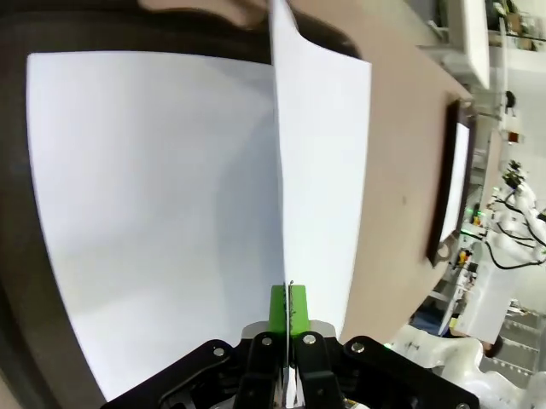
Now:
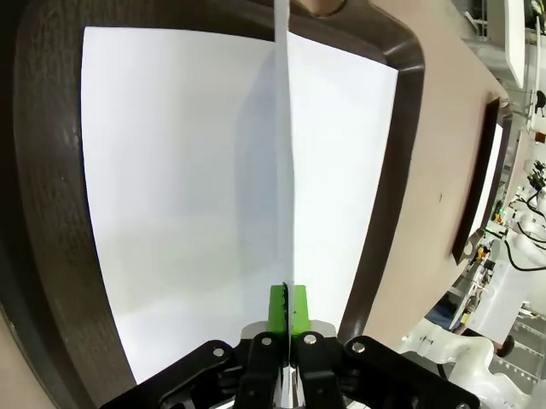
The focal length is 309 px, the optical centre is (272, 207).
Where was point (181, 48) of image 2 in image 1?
[115, 68]
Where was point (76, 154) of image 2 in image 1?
[26, 167]
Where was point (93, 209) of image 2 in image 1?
[43, 217]
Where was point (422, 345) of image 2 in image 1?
[408, 351]
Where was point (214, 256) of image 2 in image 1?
[160, 262]
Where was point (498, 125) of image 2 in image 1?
[462, 125]
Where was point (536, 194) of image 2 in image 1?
[513, 193]
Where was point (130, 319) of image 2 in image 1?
[84, 325]
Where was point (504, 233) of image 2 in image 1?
[484, 234]
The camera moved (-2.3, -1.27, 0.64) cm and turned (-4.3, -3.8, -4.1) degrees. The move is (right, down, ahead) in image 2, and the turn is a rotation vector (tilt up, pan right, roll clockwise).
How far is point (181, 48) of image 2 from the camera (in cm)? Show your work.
In image 1: (115, 68)
Lens distortion: too large to triangulate
Estimated depth: about 11.9 cm
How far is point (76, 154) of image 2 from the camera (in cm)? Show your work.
In image 1: (26, 167)
Lens distortion: too large to triangulate
Estimated depth: about 10.8 cm
